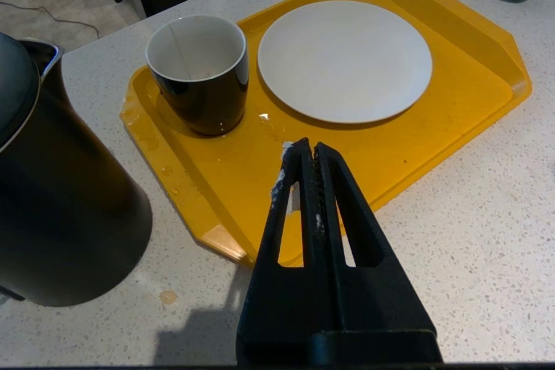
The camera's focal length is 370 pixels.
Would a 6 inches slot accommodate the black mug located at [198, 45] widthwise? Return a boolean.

True

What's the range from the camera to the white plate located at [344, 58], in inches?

17.8

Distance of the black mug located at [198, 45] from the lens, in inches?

14.7

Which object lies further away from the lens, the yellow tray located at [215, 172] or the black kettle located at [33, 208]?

yellow tray

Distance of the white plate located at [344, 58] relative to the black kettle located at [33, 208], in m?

0.363

